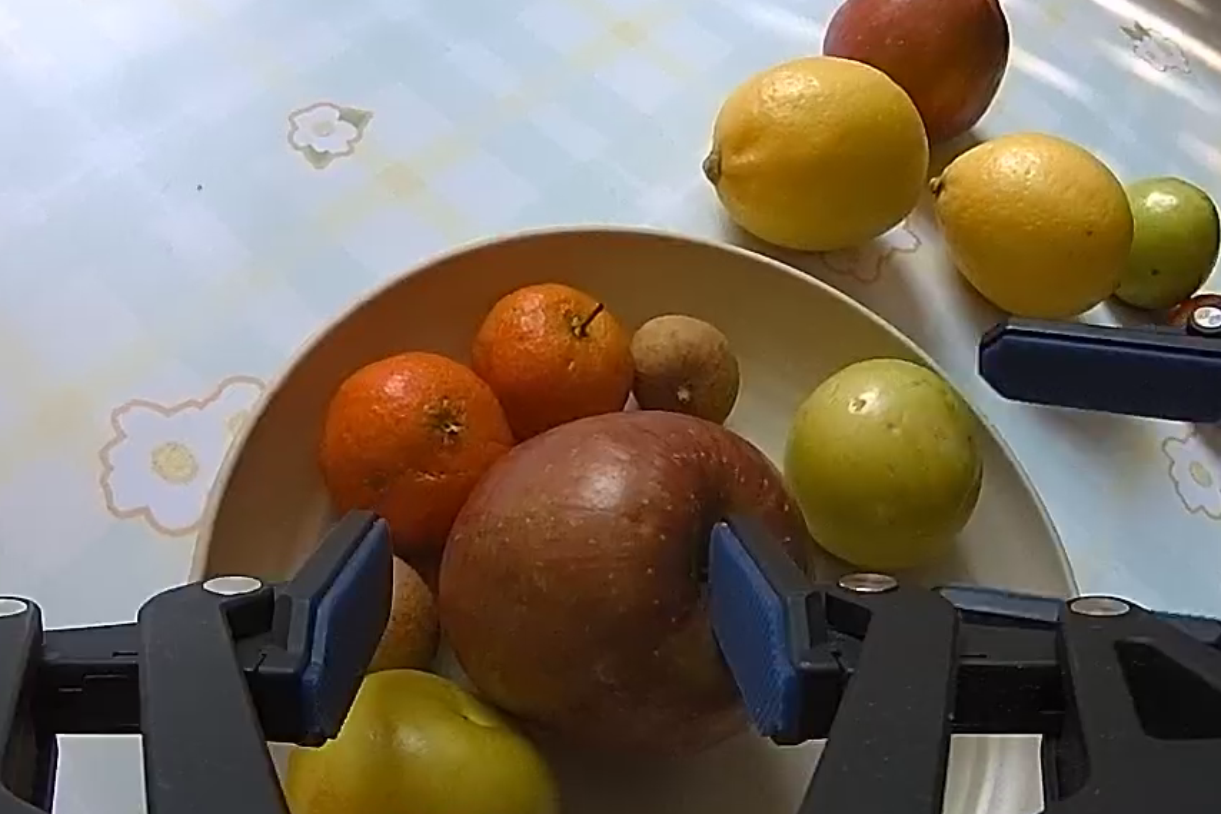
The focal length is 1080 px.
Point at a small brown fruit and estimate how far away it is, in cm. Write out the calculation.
Position in the image: (685, 369)
Edges: (630, 358), (740, 376)
Apparent size = √((740 - 630)² + (376 - 358)²) = 111 px
Real size ≈ 2.6 cm
Depth = focal length · real size / apparent size = 1080 · 2.6 / 111 = 25.3 cm
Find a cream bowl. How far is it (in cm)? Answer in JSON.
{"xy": [841, 315], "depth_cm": 26.3}
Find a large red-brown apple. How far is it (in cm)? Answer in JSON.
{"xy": [599, 577], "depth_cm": 14.6}
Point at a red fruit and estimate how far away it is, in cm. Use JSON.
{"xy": [921, 26], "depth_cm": 32.2}
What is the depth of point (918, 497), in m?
0.22
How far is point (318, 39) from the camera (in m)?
0.31
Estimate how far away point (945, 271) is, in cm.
32.5
